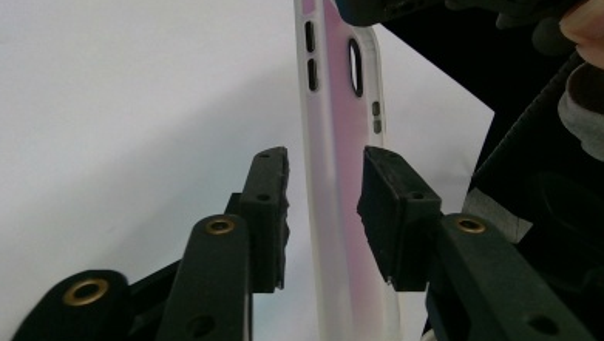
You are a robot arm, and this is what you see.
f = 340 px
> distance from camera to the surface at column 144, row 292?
That's 6.7 cm.
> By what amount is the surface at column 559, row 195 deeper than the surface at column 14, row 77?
I'd say 13.7 cm.
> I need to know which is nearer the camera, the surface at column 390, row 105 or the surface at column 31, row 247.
The surface at column 31, row 247 is the nearer one.
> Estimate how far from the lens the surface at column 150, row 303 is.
About 6.8 cm from the camera.
